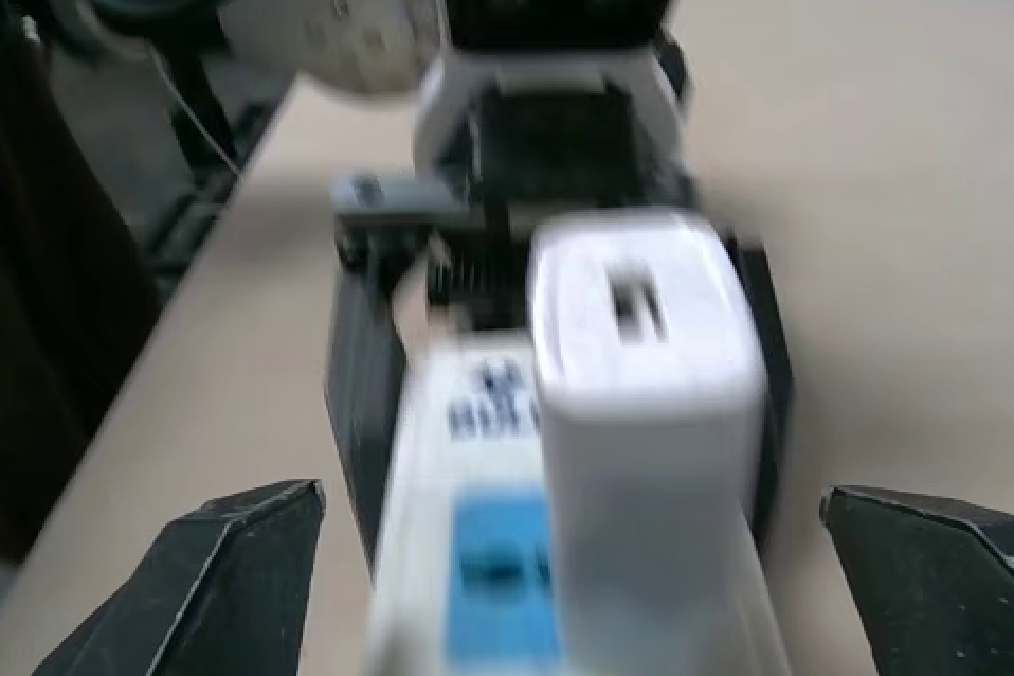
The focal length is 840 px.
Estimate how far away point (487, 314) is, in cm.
18.3
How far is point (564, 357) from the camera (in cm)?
9.0
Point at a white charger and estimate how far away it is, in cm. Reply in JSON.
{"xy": [650, 365], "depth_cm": 8.8}
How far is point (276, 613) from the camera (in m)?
0.087
